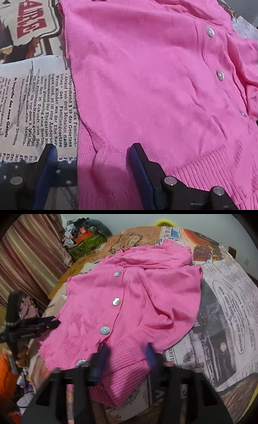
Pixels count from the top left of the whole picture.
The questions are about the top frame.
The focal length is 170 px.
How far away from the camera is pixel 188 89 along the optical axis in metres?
0.167

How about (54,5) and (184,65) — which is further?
(54,5)

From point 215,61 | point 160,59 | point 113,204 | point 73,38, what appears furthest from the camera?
point 215,61

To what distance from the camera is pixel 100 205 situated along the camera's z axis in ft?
0.320

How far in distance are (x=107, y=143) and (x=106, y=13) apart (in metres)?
0.135

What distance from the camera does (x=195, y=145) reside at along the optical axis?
14.2cm

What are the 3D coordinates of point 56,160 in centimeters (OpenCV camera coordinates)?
(-4.8, 3.8, 10.4)

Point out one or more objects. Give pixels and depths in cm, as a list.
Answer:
- pink cardigan (162, 81): 16.1 cm

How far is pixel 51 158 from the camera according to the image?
0.303 ft

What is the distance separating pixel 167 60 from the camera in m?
0.174

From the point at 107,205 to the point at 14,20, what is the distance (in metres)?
0.240

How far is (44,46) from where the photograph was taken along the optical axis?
0.520 feet

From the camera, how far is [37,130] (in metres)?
0.120

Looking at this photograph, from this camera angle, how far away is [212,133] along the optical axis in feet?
0.498

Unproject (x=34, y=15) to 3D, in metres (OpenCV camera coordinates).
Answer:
(-0.120, -0.122, 0.181)

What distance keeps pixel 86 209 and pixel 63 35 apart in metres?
0.171

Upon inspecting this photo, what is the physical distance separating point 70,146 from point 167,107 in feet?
0.290

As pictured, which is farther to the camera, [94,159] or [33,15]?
[33,15]
